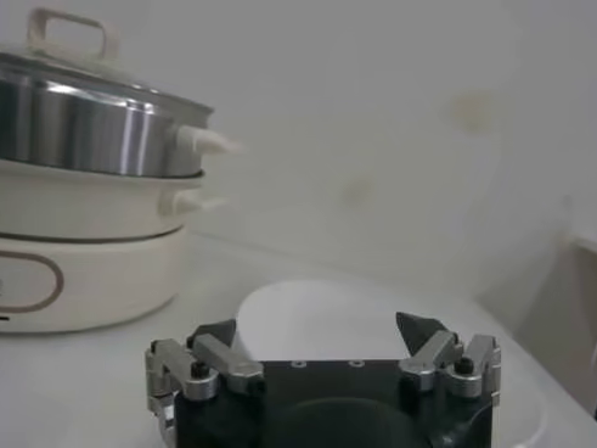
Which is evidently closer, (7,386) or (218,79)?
(7,386)

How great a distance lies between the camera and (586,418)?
0.40m

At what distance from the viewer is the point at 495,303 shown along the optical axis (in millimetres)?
733

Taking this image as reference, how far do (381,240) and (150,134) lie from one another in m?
0.48

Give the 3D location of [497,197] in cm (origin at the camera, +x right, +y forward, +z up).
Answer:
(35.1, 70.3, 4.6)

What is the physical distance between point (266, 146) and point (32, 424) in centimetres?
53.3

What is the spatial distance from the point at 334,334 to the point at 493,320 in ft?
1.06

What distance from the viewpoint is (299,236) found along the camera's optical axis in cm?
72.6

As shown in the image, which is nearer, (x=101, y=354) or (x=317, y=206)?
(x=101, y=354)

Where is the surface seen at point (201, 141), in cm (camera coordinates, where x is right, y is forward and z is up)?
(-9.0, 37.2, 7.6)

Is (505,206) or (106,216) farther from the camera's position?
(505,206)

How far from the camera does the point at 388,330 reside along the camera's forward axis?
1.647 feet

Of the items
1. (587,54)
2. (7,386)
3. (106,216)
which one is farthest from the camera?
(587,54)

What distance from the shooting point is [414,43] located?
26.34 inches

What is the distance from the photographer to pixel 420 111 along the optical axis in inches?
26.97

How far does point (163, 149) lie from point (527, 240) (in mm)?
643

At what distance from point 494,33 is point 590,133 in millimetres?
238

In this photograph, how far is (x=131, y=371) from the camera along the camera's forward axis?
330 mm

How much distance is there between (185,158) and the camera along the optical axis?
1.283ft

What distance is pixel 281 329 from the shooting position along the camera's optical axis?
44.3cm

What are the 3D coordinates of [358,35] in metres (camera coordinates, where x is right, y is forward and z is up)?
(0.099, 0.671, 0.313)

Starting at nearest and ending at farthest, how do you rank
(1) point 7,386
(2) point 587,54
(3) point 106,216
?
(1) point 7,386 → (3) point 106,216 → (2) point 587,54

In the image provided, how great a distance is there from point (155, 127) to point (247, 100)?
36.8cm
